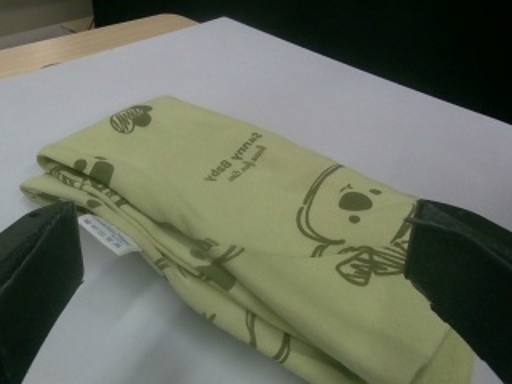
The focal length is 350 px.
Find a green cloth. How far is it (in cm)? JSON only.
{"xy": [271, 234], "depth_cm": 17.5}
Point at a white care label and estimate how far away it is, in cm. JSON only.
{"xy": [111, 236], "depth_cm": 14.9}
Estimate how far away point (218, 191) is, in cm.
19.4
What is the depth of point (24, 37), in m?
1.32
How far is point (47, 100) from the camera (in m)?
0.27
